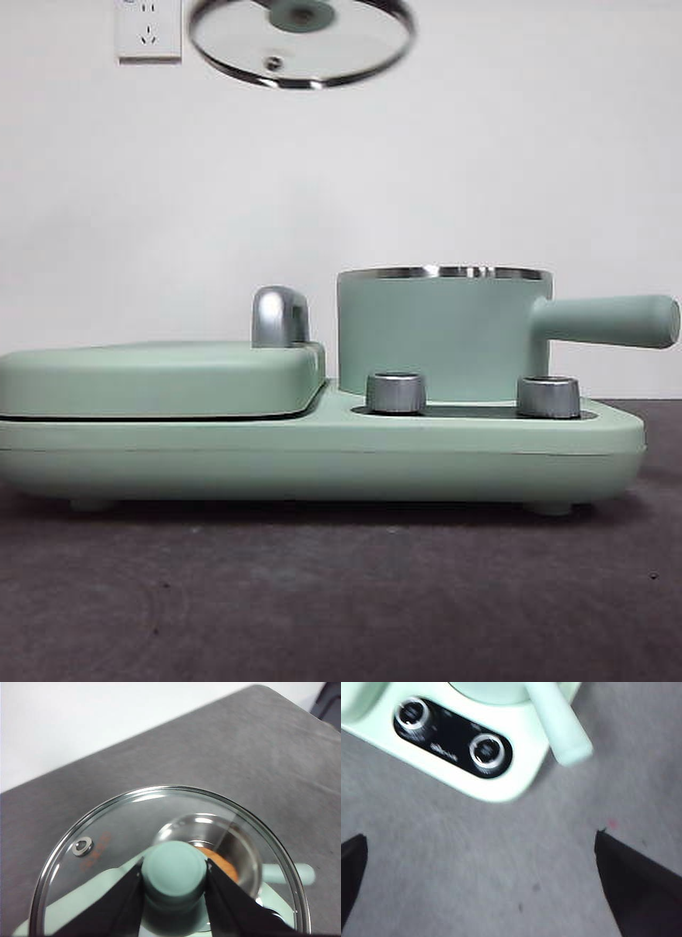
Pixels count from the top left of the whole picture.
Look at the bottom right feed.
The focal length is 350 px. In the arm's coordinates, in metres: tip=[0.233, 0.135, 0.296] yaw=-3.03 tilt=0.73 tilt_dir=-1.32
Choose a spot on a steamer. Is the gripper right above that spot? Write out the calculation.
Steamer: pixel (494, 683)
Spot straight below the gripper: (510, 875)
Offset right in the image ≈ -0.006 m
Offset up in the image ≈ 0.158 m
Image right, in the arm's axes = (cos(yaw), sin(yaw)) = (cos(-3.03), sin(-3.03)) = (-0.994, -0.111)
Image up, in the arm's axes = (-sin(yaw), cos(yaw)) = (0.111, -0.994)
Move = offset right × image right + offset up × image up = -0.006 × (-0.994, -0.111) + 0.158 × (0.111, -0.994) = (0.024, -0.156) m
Target = tip + move = (0.233, 0.135) + (0.024, -0.156) = (0.257, -0.021) m
Distance to move = √(0.024² + (-0.156)²) = 0.158 m
Lined up (within 0.02 m)? 0.158 ≥ 0.02, so no
